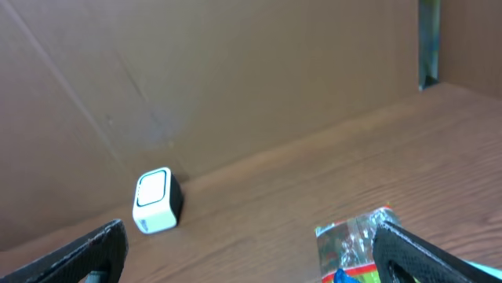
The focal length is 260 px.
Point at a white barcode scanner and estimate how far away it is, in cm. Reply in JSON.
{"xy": [158, 204], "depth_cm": 54.4}
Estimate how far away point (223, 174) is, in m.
0.666
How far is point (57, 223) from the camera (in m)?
0.723
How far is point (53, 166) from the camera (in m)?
0.643
